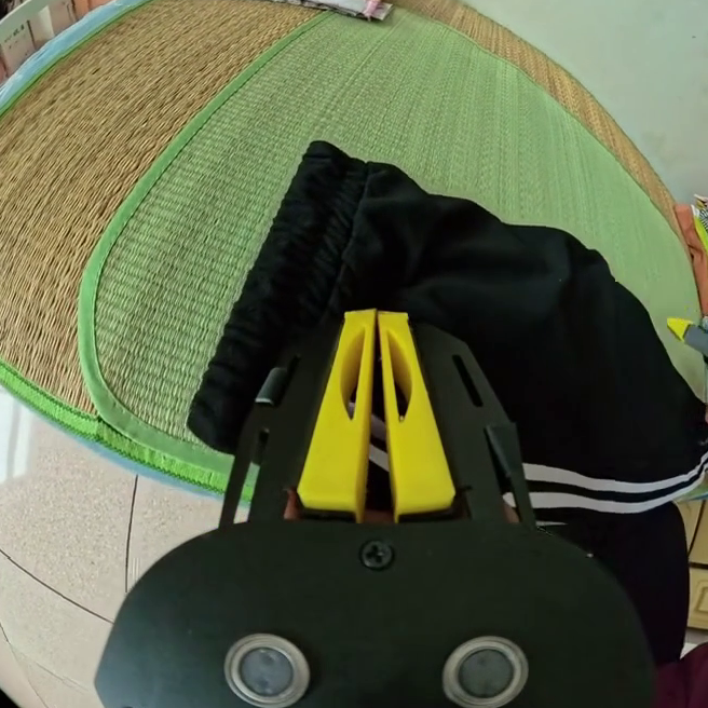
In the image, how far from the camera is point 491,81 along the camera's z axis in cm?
53.4

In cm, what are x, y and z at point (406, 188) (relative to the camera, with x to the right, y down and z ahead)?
(5.7, -18.5, 30.5)

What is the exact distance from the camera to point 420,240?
308 mm

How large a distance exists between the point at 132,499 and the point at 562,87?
7.617 ft

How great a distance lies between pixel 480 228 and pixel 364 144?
219mm

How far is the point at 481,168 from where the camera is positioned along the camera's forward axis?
17.69 inches

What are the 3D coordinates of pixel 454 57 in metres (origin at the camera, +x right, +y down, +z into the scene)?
(0.248, -0.758, 0.518)

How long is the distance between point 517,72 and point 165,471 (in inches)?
48.98

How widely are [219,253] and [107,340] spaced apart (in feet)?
0.506

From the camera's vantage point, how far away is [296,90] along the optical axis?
373mm

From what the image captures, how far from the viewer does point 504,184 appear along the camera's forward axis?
459mm

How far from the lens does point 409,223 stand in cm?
30.1

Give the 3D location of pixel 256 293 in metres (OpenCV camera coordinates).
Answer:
(-0.084, -0.051, 0.250)

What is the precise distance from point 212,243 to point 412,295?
230 millimetres

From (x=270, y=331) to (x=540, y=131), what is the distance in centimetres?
81.9

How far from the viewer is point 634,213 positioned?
0.662 meters

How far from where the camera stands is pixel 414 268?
307mm

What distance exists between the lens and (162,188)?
0.966 feet
